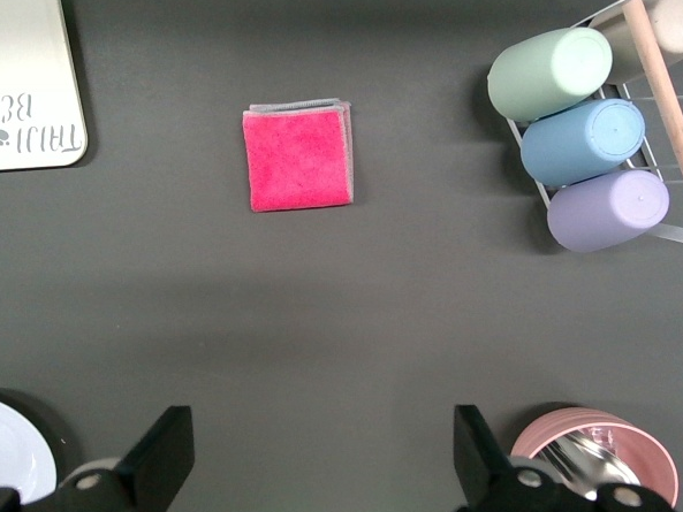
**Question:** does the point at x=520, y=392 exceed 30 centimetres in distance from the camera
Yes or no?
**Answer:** Yes

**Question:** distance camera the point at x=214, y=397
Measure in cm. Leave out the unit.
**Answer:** 60.3

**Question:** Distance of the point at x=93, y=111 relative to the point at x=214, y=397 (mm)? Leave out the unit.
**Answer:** 392

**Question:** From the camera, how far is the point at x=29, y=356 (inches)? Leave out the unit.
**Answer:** 23.6

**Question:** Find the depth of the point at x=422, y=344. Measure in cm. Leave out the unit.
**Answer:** 58.0

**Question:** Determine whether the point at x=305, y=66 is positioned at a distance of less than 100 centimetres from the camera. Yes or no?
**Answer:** Yes

